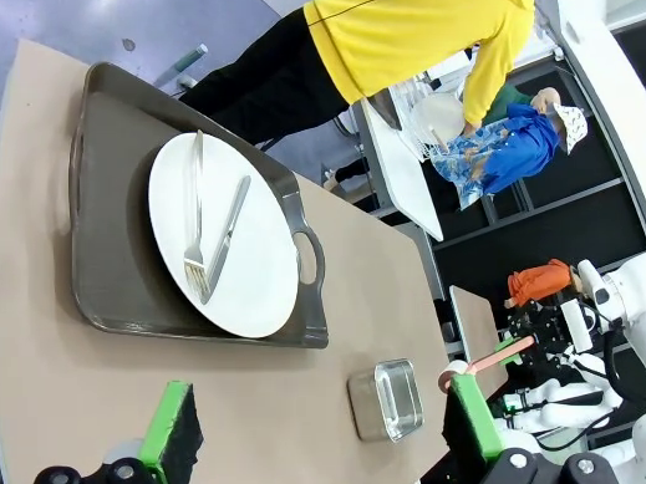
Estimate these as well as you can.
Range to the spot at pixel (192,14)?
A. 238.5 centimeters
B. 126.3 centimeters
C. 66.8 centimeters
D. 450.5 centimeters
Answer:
A
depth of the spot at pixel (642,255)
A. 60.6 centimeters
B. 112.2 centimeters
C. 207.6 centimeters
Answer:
A
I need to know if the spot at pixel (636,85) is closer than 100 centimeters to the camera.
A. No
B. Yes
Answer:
A
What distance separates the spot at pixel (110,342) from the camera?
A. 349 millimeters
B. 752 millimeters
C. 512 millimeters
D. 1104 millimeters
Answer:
A
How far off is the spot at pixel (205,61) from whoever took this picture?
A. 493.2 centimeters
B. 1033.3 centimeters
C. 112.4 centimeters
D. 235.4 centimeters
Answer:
D
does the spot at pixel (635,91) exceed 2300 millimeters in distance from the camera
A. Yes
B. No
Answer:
A
